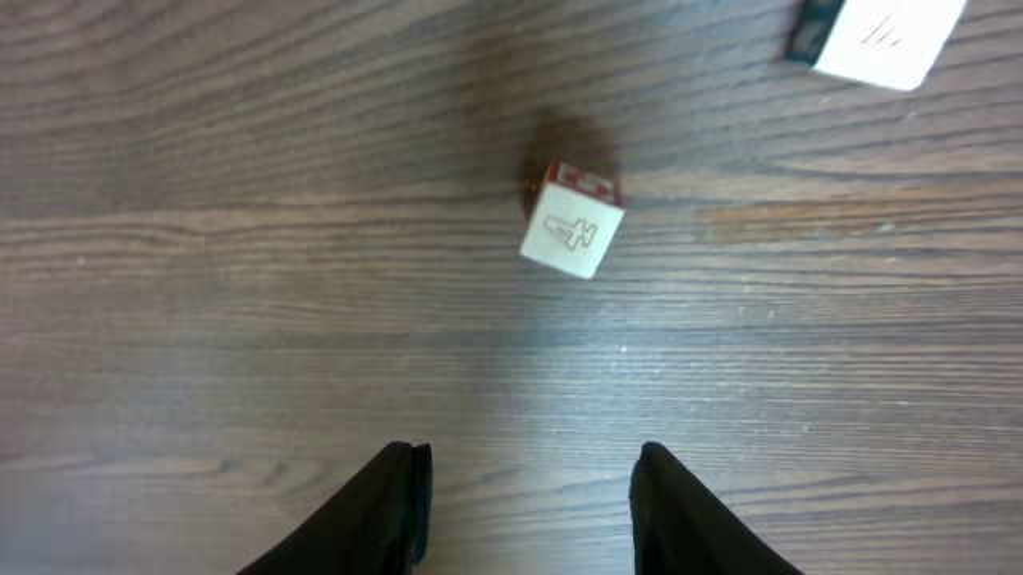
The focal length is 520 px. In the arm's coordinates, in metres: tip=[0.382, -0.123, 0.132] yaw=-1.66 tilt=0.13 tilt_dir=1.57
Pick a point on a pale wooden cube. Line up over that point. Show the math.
Pale wooden cube: pixel (581, 208)
Spot straight below the gripper: (548, 251)
Error right in the image ≈ 0.012 m
Error up in the image ≈ 0.017 m
Image right, in the arm's axes = (cos(yaw), sin(yaw)) = (cos(-1.66), sin(-1.66)) = (-0.089, -0.996)
Image up, in the arm's axes = (-sin(yaw), cos(yaw)) = (0.996, -0.089)
Move = error right × image right + error up × image up = 0.012 × (-0.089, -0.996) + 0.017 × (0.996, -0.089) = (0.016, -0.013) m
Goal = tip + move = (0.382, -0.123) + (0.016, -0.013) = (0.398, -0.136) m
Length of the move = √(0.016² + (-0.013)²) = 0.021 m
Lined up before moving (within 0.02 m)? 0.021 ≥ 0.02, so no
